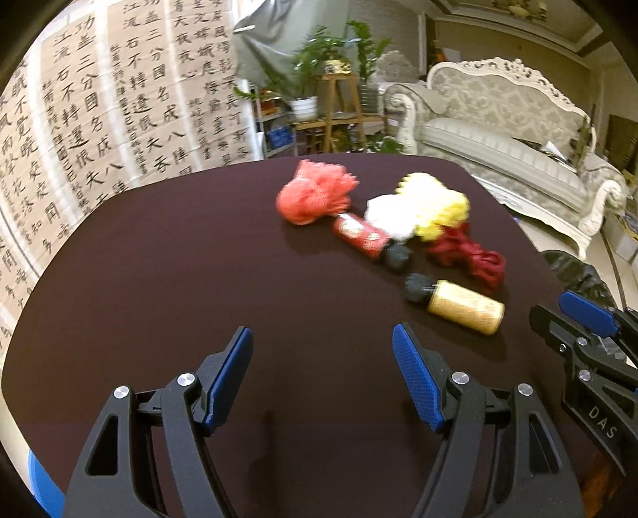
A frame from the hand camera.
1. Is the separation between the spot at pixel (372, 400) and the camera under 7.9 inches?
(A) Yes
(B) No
A
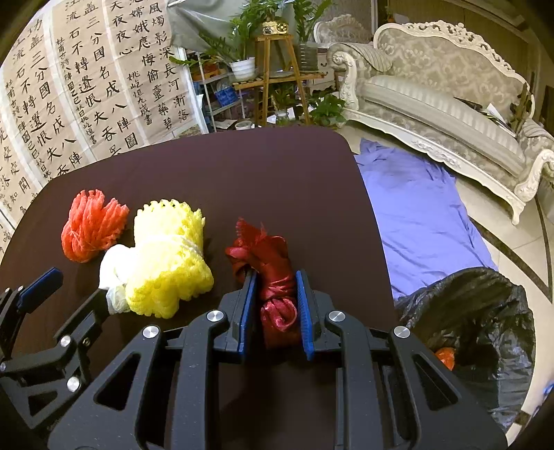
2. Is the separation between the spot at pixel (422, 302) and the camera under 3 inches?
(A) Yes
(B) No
B
